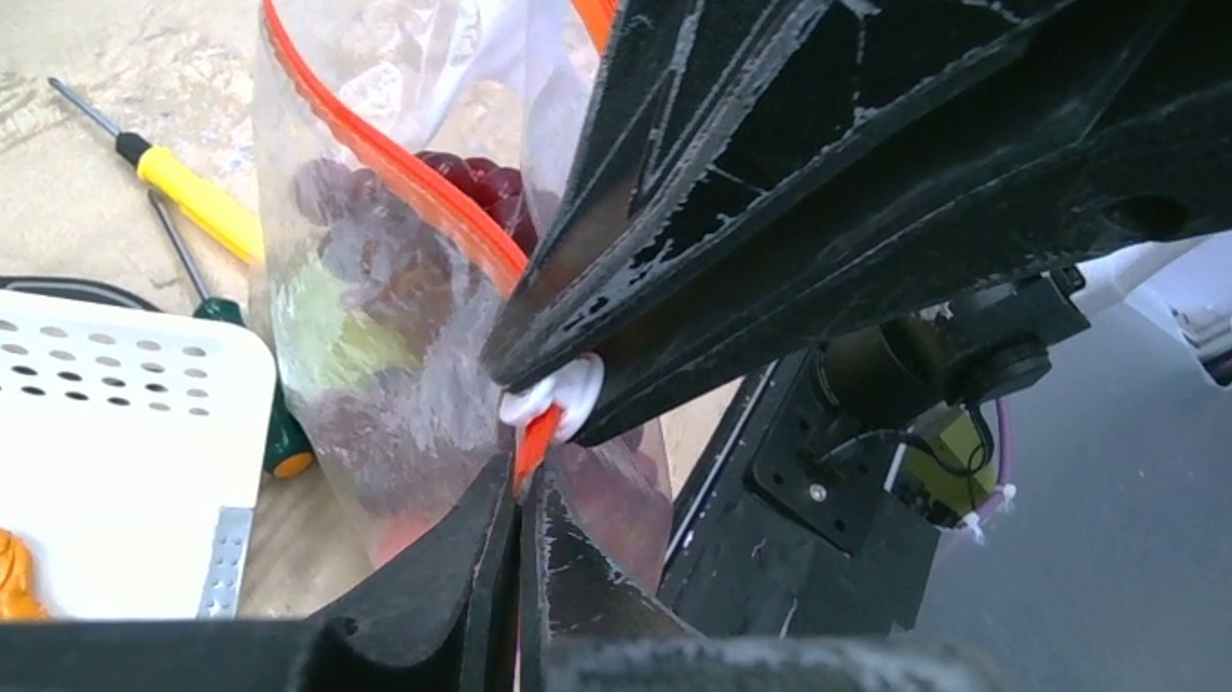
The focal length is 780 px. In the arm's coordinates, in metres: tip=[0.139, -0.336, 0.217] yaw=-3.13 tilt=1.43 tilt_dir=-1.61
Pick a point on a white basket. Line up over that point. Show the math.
White basket: pixel (44, 415)
Where the gripper would land: (526, 475)
Gap right in the picture ~ -0.148 m
Gap up in the picture ~ 0.085 m
Picture right, in the arm's axes = (cos(yaw), sin(yaw)) = (cos(-3.13), sin(-3.13)) = (-1.000, -0.012)
Picture up, in the arm's axes = (-sin(yaw), cos(yaw)) = (0.012, -1.000)
Move = gap right * picture right + gap up * picture up = -0.148 * (-1.000, -0.012) + 0.085 * (0.012, -1.000) = (0.149, -0.083) m
Goal = tip + move = (0.139, -0.336) + (0.149, -0.083) = (0.288, -0.419) m
Distance to move = sqrt(0.149**2 + (-0.083)**2) = 0.171 m
Lined up already (within 0.02 m)? 0.171 >= 0.02, so no
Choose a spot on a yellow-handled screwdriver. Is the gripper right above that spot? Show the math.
Yellow-handled screwdriver: pixel (205, 201)
Where the gripper would land: (526, 475)
Gap right in the picture ~ -0.114 m
Gap up in the picture ~ 0.197 m
Picture right, in the arm's axes = (cos(yaw), sin(yaw)) = (cos(-3.13), sin(-3.13)) = (-1.000, -0.012)
Picture up, in the arm's axes = (-sin(yaw), cos(yaw)) = (0.012, -1.000)
Move = gap right * picture right + gap up * picture up = -0.114 * (-1.000, -0.012) + 0.197 * (0.012, -1.000) = (0.116, -0.196) m
Goal = tip + move = (0.139, -0.336) + (0.116, -0.196) = (0.255, -0.532) m
Distance to move = sqrt(0.116**2 + (-0.196)**2) = 0.228 m
Lined up (within 0.02 m)? 0.228 >= 0.02, so no
